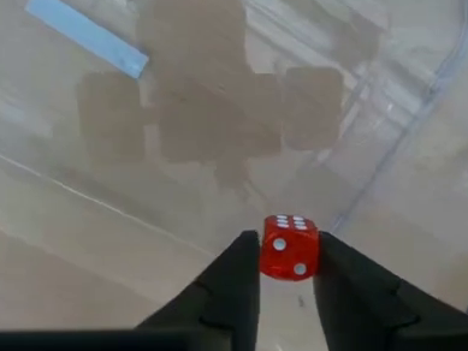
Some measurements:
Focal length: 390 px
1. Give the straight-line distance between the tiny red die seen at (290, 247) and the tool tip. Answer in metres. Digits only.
0.011
